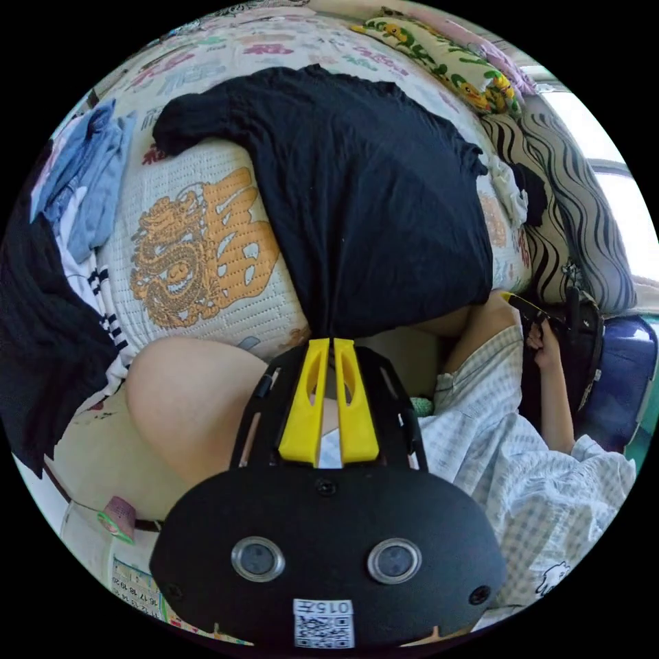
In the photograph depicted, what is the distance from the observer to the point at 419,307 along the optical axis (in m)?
0.347

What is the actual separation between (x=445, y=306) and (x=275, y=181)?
39.8cm

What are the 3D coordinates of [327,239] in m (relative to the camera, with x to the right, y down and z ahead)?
(-0.009, -0.130, 0.241)

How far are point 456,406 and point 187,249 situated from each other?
0.518 metres

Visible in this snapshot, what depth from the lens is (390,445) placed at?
0.204 ft

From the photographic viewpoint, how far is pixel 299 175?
209 mm

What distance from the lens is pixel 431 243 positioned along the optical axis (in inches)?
11.67

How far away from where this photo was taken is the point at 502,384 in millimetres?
307

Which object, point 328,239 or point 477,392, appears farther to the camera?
point 477,392

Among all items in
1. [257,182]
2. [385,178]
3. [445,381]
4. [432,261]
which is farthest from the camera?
[445,381]

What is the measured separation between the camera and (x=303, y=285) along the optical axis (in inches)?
9.60

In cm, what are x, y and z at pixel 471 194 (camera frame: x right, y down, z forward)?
(35.7, -36.8, 33.7)

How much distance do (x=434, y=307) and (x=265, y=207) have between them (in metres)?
0.357

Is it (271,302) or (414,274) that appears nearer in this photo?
(271,302)

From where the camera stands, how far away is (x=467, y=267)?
34.2 centimetres

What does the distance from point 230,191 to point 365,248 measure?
203mm

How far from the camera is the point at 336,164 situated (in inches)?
8.68

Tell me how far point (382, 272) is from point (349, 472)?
28.0 centimetres

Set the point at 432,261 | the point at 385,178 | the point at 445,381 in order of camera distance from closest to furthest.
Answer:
the point at 385,178 → the point at 432,261 → the point at 445,381

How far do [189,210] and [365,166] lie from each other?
267 millimetres

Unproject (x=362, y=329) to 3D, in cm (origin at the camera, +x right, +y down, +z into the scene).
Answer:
(5.1, -1.2, 33.0)

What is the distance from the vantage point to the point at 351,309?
29.3cm

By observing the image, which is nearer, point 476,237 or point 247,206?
point 247,206
